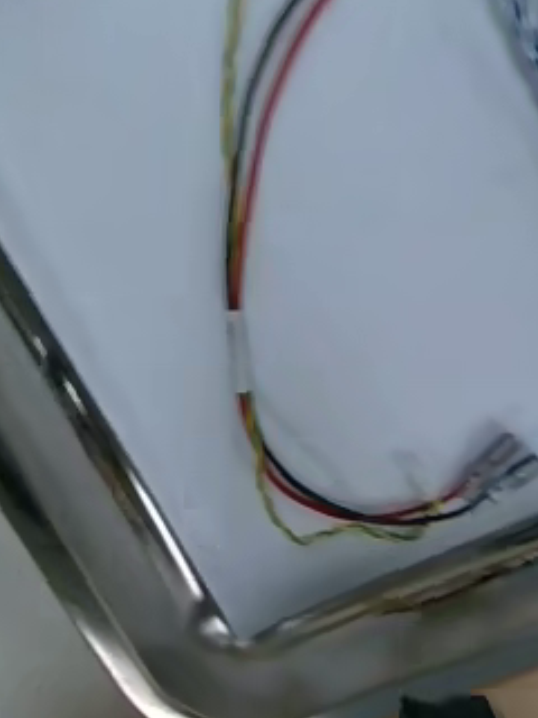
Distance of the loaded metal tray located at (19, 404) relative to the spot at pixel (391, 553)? ~11.2cm.
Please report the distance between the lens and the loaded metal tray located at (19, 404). ~22.9cm.
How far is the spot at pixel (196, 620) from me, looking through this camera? ~26.0cm.
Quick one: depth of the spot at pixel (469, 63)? ~21.1cm.
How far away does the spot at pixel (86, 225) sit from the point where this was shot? ~22.9cm.
